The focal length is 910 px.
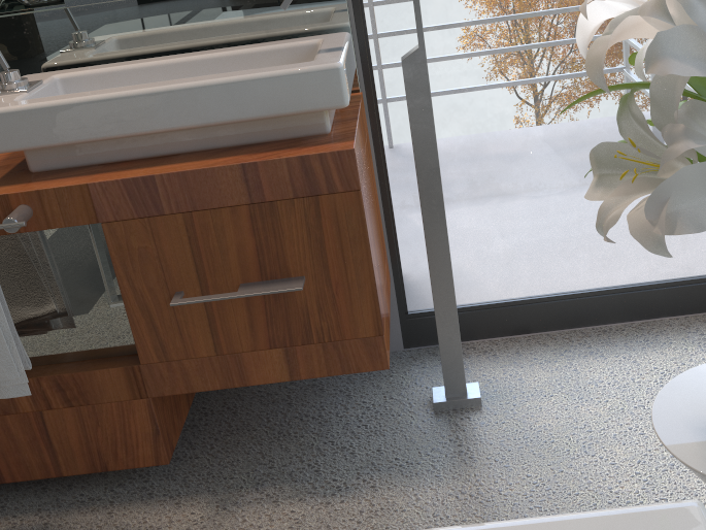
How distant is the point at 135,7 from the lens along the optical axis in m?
2.08

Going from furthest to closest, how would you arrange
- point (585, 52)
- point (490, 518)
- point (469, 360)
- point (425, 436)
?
point (469, 360) > point (425, 436) > point (490, 518) > point (585, 52)

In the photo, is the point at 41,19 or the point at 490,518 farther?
the point at 41,19

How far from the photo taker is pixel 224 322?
73.6 inches

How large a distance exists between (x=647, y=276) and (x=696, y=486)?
5.23 metres

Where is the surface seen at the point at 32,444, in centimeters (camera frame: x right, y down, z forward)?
(-69, 39, 201)

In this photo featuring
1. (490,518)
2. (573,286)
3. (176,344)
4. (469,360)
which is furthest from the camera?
(573,286)

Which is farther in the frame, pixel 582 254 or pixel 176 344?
pixel 582 254

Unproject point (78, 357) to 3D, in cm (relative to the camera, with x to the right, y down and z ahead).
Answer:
(-58, 20, 197)

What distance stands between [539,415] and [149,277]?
2.98ft

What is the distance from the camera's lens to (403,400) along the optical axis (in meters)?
2.20

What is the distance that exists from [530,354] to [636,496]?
599 mm

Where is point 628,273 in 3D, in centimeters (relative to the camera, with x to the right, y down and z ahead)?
(210, 7, 689)

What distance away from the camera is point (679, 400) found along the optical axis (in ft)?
3.96

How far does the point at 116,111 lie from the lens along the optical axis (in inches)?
69.4

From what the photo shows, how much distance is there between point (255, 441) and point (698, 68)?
153 centimetres

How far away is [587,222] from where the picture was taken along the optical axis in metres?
7.12

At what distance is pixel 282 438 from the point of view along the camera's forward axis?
7.02 ft

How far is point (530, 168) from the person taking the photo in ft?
24.7

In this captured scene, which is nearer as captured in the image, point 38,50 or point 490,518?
point 490,518

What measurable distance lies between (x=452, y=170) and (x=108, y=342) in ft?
19.1

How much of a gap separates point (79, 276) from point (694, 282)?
1.50 metres

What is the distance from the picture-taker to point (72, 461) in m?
2.02
